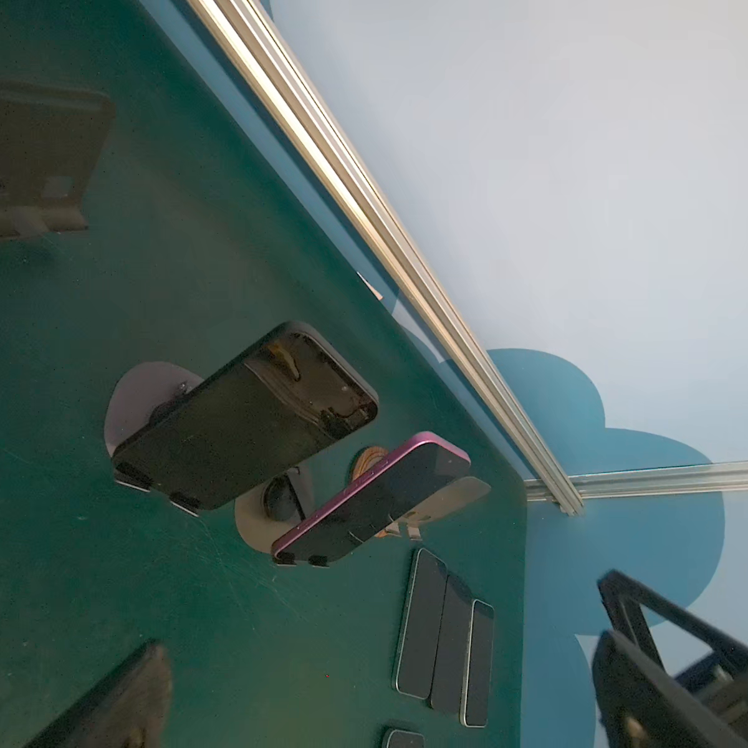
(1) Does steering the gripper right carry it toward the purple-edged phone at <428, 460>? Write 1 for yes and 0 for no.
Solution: 1
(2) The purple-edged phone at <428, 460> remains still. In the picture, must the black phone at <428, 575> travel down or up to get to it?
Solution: up
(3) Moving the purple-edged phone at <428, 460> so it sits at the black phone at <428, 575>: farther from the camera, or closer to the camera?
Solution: farther
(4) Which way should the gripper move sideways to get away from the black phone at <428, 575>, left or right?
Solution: left
